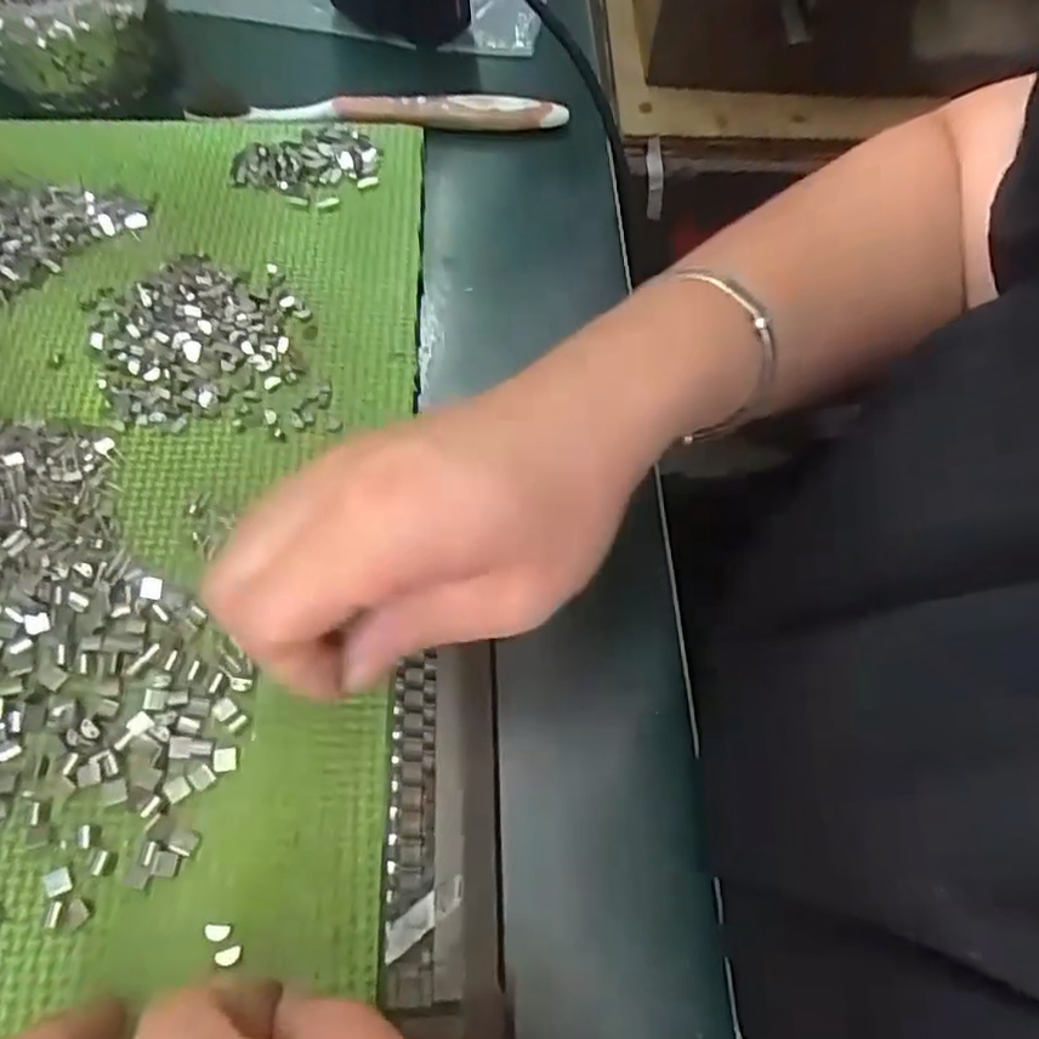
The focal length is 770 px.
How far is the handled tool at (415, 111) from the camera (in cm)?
37.3
